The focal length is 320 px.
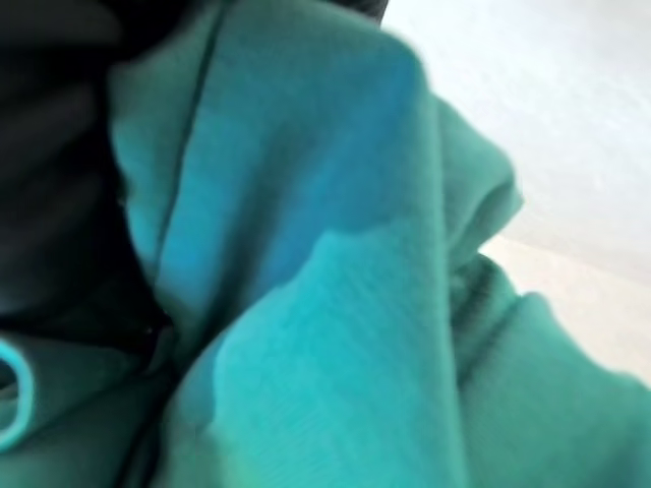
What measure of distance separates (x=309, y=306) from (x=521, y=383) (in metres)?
0.043

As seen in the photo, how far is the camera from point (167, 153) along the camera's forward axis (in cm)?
6.3

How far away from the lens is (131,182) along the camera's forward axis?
6.3 centimetres

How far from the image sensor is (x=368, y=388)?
0.060m

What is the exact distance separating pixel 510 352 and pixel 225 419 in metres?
0.055

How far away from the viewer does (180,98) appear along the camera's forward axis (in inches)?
2.42

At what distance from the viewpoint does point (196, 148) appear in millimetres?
58

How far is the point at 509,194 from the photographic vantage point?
0.203ft

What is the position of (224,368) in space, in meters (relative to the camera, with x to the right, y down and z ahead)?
(-0.016, 0.020, 0.060)

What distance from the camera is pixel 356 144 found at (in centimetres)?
4.9

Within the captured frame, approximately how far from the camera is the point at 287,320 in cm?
5.8

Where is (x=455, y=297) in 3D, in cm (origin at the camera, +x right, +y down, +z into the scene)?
(3.0, 0.8, 6.6)

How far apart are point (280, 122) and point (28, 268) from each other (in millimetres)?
55

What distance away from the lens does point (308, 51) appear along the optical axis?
0.175 feet

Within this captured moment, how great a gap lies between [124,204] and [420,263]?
2.26 inches

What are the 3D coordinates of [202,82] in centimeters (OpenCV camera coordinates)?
(-2.0, -3.3, 6.0)

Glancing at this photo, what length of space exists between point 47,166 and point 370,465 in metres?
0.077
